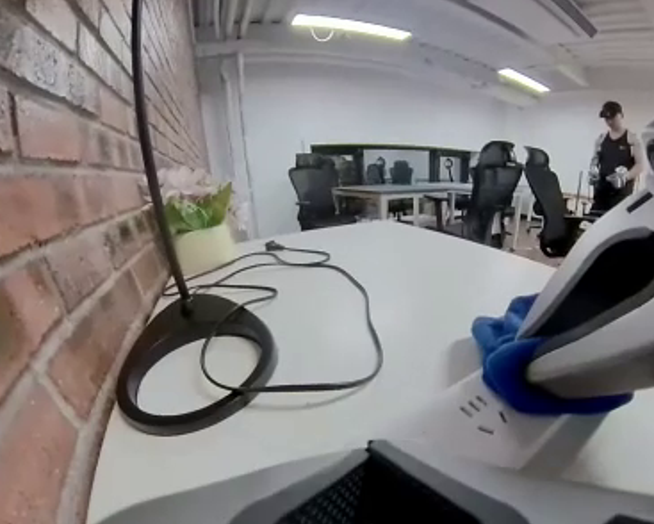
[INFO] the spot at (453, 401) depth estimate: 12.1 centimetres
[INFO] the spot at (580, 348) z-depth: 7.6 centimetres
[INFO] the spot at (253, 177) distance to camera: 352.6 centimetres
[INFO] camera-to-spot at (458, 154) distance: 418.6 centimetres
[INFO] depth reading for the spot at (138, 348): 23.4 centimetres
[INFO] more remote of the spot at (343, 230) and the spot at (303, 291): the spot at (343, 230)
